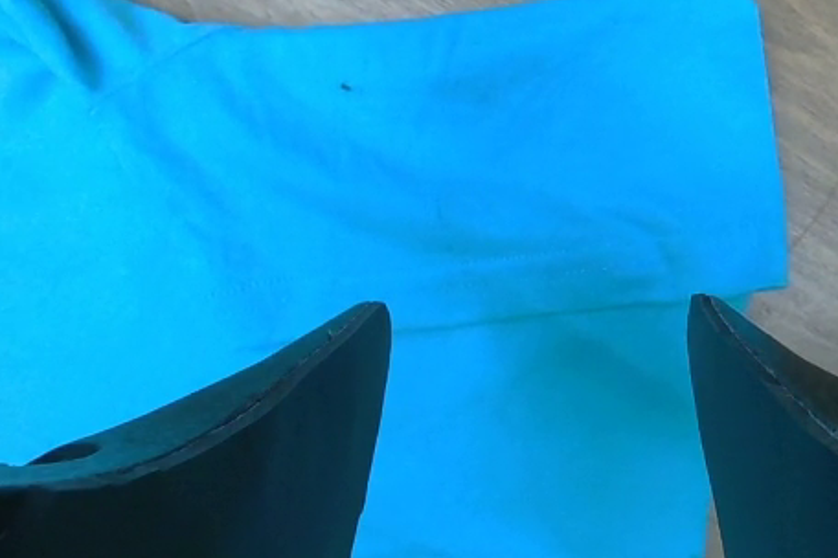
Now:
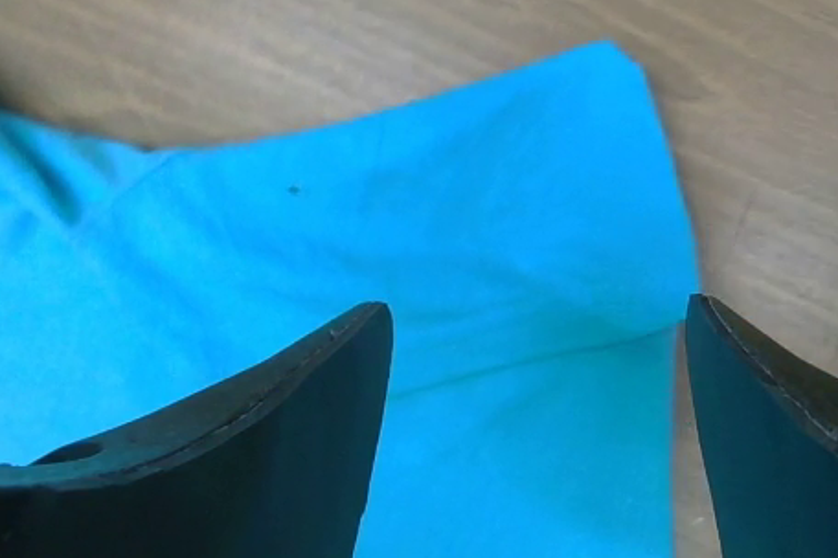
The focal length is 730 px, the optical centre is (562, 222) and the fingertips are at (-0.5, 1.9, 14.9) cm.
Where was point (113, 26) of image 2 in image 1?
out of view
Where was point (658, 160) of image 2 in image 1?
[758, 112]
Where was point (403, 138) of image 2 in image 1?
[475, 47]
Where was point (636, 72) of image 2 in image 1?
[750, 10]
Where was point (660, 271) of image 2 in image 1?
[742, 231]
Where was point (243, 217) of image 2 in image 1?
[284, 110]
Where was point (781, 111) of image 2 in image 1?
out of view
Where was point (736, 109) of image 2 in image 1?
out of view
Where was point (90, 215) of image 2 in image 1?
[115, 85]
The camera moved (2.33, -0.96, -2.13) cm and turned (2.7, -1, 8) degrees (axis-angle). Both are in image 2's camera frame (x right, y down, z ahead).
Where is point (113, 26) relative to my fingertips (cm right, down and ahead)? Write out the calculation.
In image 1: out of view, so can't triangulate
Estimated depth ≈ 24.4 cm
Right of the camera ≈ -15.3 cm
Down from the camera ≈ -6.6 cm
From the fingertips = (right, down, depth) − fingertips = (-15.3, -6.6, 24.4) − (-0.5, 1.9, 14.9) = (-14.8, -8.5, 9.5) cm
Between the fingers? no
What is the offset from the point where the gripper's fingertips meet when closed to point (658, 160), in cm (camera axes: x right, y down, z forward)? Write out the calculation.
In image 1: (758, 112)
Lens distortion: small
Without the rotation = (758, 112) rotated by (-2.7, 1, -8) degrees = (755, 119)
Disparity in x = 755 − 658 = 97 px
Pixels from centre = 755 − 562 = 193 px
Depth = (focal length × move right − pixels from centre × move ahead) ÷ disparity = (730 × 2.33 − 193 × (-2.13)) ÷ 97 = (1700.9 − (-411.09)) ÷ 97 = 2111.99 ÷ 97 = 21.8 cm
Right of the camera = (x − centre x) × depth ÷ focal length = (658 − 562) × 21.8 ÷ 730 = 2.9 cm
Down from the camera = (y − centre y) × depth ÷ focal length = (160 − 222) × 21.8 ÷ 730 = -1.9 cm
From the fingertips = (right, down, depth) − fingertips = (2.9, -1.9, 21.8) − (-0.5, 1.9, 14.9) = (3.4, -3.8, 6.9) cm
Between the fingers? no
